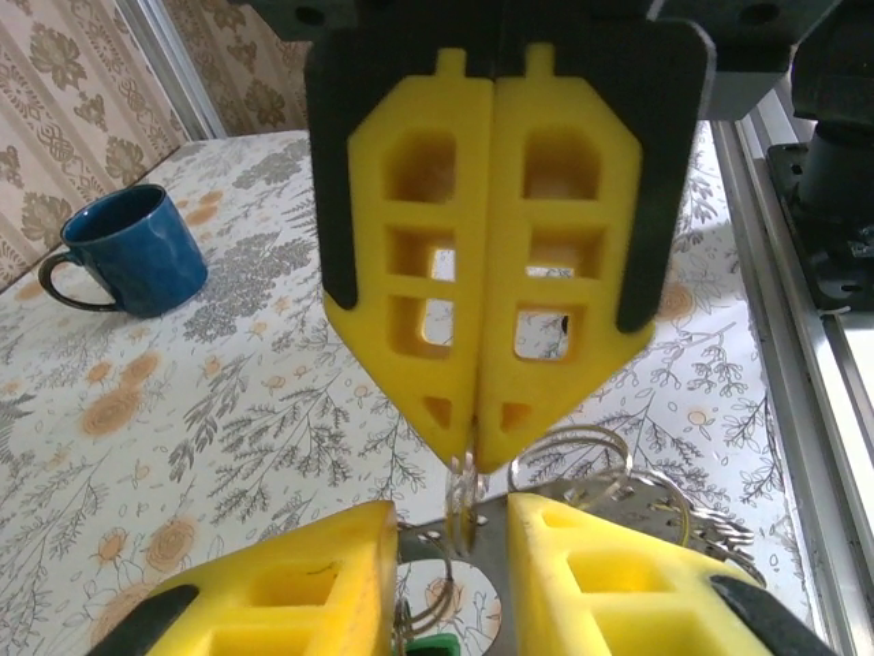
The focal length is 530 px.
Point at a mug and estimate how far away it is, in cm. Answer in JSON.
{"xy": [131, 239], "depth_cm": 41.2}
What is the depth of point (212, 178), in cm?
66.9
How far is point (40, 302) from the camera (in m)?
0.528
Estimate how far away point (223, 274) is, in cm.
49.6
